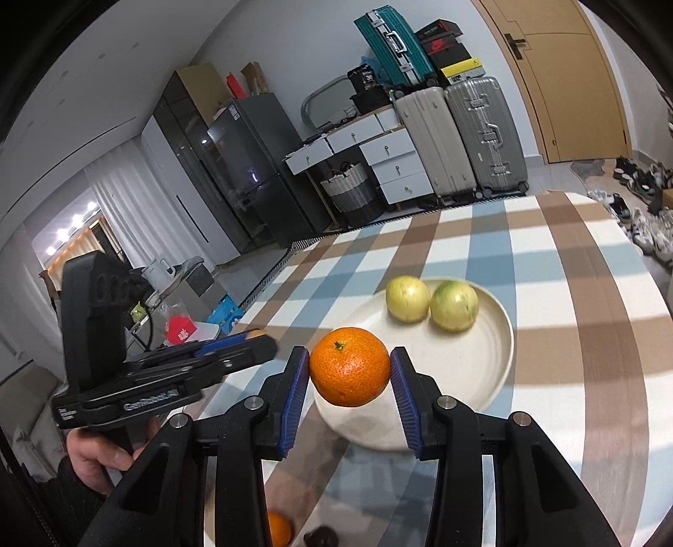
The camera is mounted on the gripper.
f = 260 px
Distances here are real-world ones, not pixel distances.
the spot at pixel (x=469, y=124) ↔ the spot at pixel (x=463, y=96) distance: 175 mm.
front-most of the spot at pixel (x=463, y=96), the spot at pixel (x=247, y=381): The spot at pixel (x=247, y=381).
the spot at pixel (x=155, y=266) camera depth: 1317 mm.
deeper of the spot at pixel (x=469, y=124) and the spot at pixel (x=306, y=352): The spot at pixel (x=469, y=124).
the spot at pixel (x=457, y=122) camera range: 1194 mm.
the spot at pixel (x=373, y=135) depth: 1489 mm.
